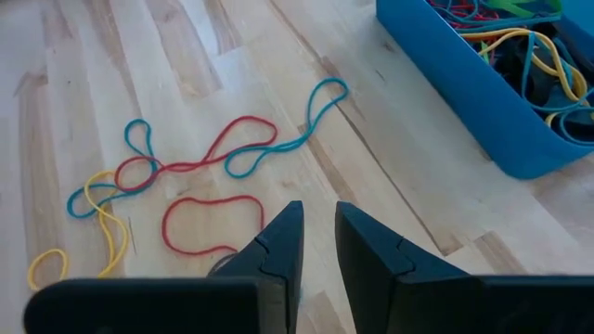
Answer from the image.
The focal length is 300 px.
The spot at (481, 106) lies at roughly 0.23 meters from the camera.
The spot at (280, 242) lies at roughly 0.07 meters from the camera.
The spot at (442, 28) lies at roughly 0.23 meters from the camera.
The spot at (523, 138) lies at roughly 0.20 meters from the camera.
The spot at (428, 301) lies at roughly 0.05 meters from the camera.
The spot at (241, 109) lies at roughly 0.30 meters from the camera.
